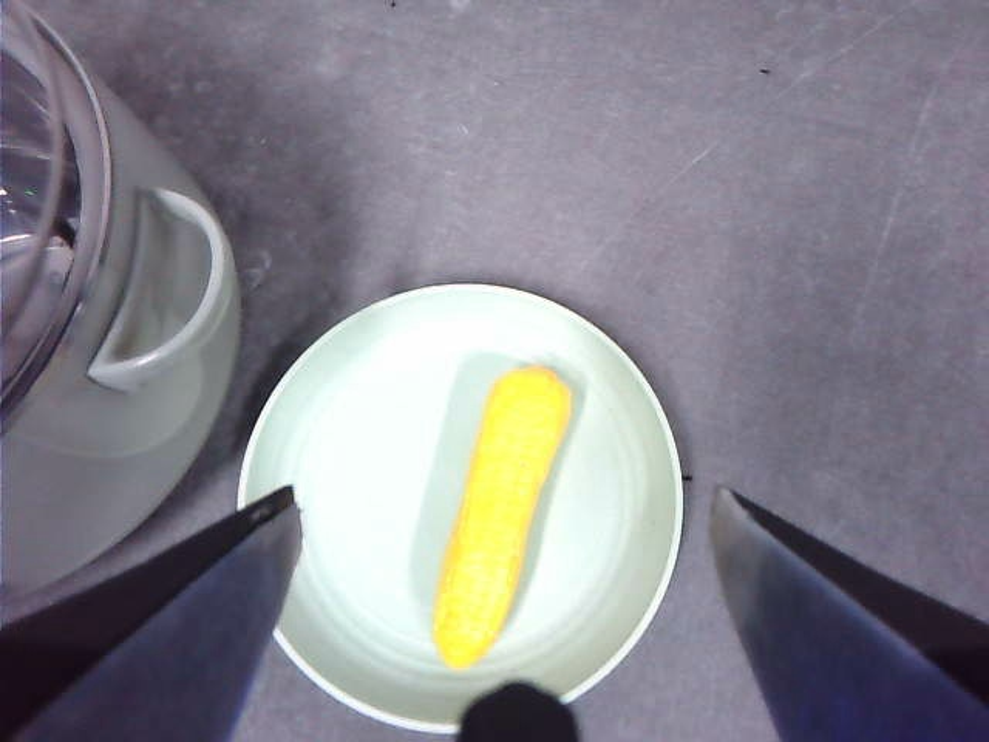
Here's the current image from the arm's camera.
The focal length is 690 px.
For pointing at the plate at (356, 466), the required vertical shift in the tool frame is down.
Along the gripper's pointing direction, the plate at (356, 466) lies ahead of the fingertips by 18.7 cm.
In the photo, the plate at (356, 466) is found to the left of the gripper.
